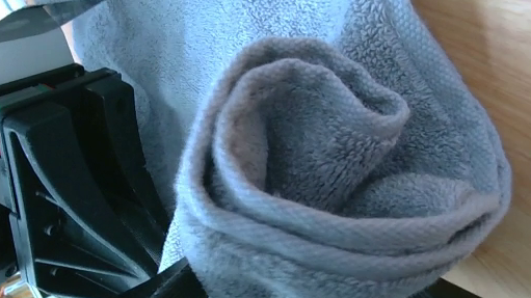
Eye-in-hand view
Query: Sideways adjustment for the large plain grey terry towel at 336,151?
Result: 1.1cm to the right
